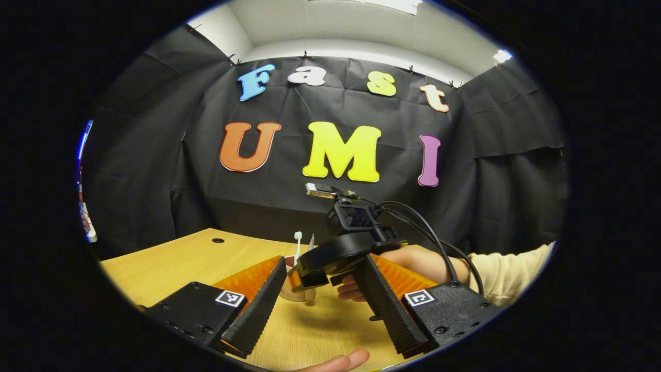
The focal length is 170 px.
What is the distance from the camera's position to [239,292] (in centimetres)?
7.4

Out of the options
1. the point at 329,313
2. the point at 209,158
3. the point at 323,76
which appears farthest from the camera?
the point at 323,76

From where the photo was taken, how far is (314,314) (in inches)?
9.06

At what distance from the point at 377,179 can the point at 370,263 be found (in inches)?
24.56

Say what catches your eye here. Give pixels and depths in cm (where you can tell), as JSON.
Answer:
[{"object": "pale sleeve", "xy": [510, 268]}, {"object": "wooden desk", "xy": [171, 264]}, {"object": "cup", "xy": [292, 296], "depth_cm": 28.0}, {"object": "toothpaste", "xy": [310, 243]}]

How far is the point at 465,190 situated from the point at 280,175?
901mm

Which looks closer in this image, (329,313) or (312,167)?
(329,313)

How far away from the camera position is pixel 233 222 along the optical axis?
63.1cm

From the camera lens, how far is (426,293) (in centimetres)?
6.4

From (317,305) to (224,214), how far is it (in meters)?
0.581

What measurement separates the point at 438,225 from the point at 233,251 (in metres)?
0.881

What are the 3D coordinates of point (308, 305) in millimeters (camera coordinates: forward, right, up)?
(262, -42, -264)

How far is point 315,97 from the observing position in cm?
71.1

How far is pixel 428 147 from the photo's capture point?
702mm

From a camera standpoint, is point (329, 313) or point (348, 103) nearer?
point (329, 313)

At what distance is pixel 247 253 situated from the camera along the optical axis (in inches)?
18.17

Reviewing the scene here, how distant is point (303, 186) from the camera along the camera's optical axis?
67.7 cm

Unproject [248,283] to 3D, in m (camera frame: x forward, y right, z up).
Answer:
(0.087, -0.055, -0.071)
